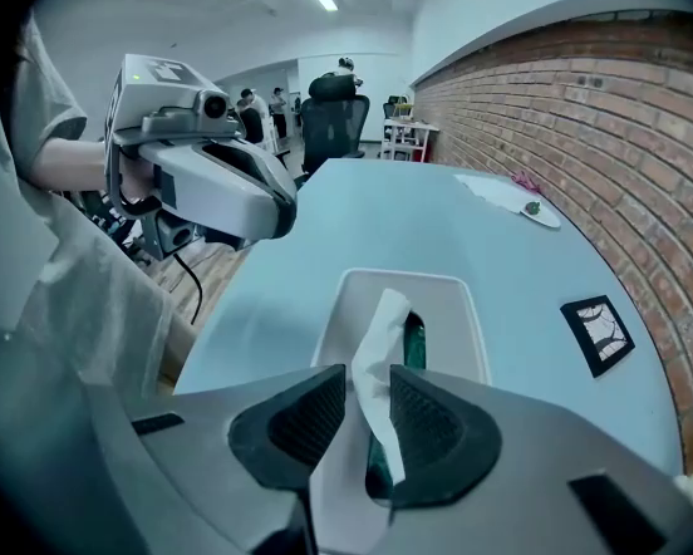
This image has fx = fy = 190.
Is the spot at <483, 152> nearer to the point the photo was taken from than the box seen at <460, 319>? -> nope
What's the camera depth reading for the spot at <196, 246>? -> about 64.9 inches
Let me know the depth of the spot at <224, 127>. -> about 4.6 inches
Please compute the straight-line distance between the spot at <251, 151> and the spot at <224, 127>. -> about 1.5 inches
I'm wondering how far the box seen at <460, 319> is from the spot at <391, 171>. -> about 19.9 inches
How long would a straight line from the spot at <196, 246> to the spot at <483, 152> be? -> about 98.0 inches
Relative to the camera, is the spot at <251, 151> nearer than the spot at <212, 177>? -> nope
